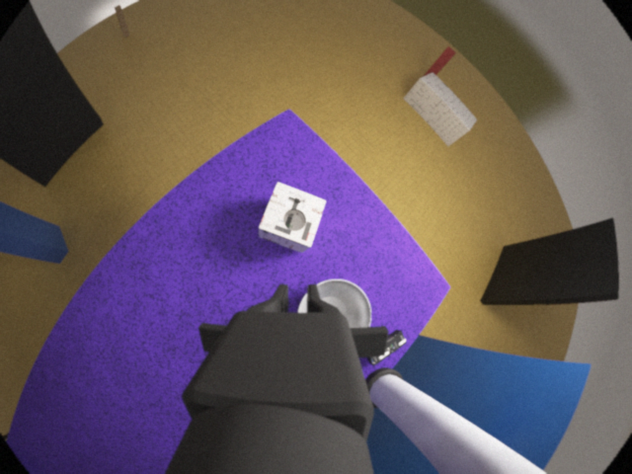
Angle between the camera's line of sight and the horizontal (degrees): 72
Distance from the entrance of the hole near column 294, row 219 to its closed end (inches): 1.1
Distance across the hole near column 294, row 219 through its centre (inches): 1.4
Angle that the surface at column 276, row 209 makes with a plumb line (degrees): 90
